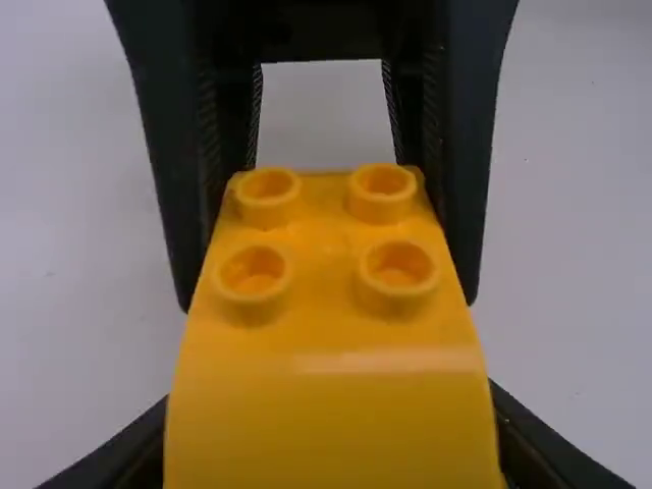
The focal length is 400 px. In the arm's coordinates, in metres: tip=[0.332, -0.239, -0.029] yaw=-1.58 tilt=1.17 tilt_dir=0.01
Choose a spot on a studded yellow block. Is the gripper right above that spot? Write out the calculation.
Studded yellow block: pixel (328, 409)
Spot straight below the gripper: (336, 392)
Error right in the picture: about 0.000 m
Error up in the picture: about -0.020 m
Picture right, in the arm's axes = (cos(yaw), sin(yaw)) = (cos(-1.58), sin(-1.58)) = (-0.009, -1.000)
Picture up, in the arm's axes = (-sin(yaw), cos(yaw)) = (1.000, -0.009)
Move = error right * picture right + error up * picture up = 0.000 * (-0.009, -1.000) + (-0.020) * (1.000, -0.009) = (-0.020, 0.000) m
Target = tip + move = (0.332, -0.239) + (-0.020, 0.000) = (0.312, -0.239) m
Length of the move = sqrt((-0.020)^2 + 0.000^2) = 0.02000 m
Lined up (within 0.02 m)? 0.02000 >= 0.02, so no
